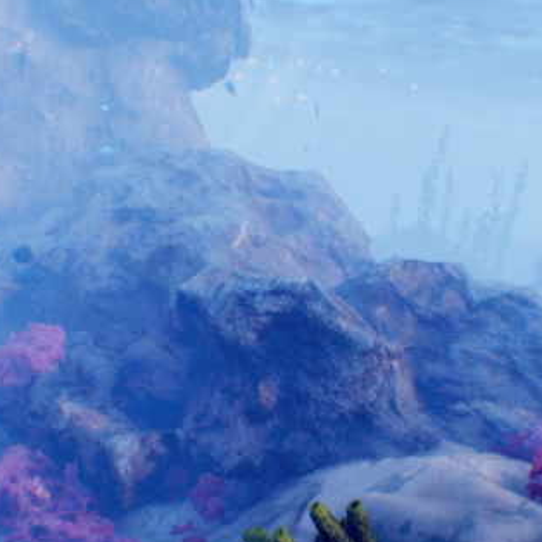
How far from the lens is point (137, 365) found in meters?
9.89

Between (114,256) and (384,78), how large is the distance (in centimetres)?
3624

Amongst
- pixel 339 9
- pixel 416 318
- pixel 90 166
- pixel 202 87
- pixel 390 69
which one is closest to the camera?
pixel 416 318

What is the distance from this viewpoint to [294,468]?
7280 millimetres

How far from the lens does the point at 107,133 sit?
743 inches

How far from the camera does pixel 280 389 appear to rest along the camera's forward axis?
7.72 m

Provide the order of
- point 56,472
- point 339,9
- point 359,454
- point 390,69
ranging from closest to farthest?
point 359,454 → point 56,472 → point 339,9 → point 390,69

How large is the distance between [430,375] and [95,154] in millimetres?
13982

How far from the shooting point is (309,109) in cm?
7546

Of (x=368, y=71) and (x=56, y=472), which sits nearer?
(x=56, y=472)

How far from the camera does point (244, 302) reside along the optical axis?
26.7 feet

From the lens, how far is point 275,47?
129 ft

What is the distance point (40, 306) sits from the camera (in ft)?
41.5

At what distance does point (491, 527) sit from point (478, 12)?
85.0 feet

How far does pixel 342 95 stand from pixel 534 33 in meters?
32.0

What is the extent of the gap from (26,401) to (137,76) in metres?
13.4

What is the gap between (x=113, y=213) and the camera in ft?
46.5

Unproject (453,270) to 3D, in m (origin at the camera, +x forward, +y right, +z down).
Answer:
(9.69, 3.25, 0.04)

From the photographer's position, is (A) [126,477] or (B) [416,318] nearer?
(A) [126,477]

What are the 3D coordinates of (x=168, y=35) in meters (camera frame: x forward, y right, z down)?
(20.07, -3.35, -7.68)

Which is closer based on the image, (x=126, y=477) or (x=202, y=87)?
(x=126, y=477)

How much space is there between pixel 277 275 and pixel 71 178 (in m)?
10.5

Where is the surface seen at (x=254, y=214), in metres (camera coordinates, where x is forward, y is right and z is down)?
(13.80, -0.35, -1.26)
